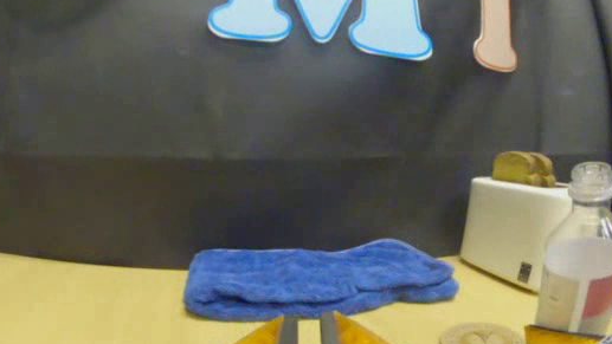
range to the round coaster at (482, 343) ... 32.9 cm.
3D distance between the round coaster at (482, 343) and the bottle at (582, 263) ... 19.7 cm.
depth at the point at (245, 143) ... 54.1 cm.
